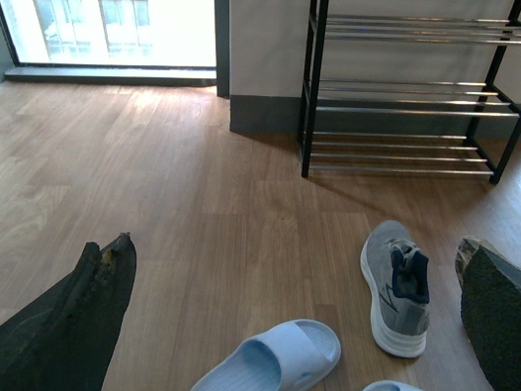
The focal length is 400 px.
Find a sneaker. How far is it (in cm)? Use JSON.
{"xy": [393, 265], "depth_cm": 58.2}
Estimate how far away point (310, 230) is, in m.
0.815
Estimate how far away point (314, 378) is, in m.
0.531
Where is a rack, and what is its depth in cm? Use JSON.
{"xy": [445, 97], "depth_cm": 108.5}
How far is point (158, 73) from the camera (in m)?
1.505
